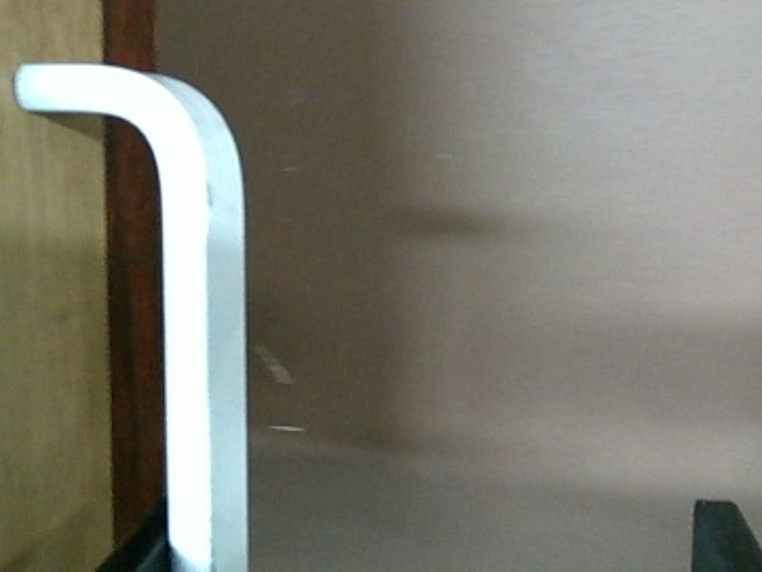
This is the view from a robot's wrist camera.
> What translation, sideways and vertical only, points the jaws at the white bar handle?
3.7 cm left, then 7.9 cm up
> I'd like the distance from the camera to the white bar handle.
about 11.8 cm
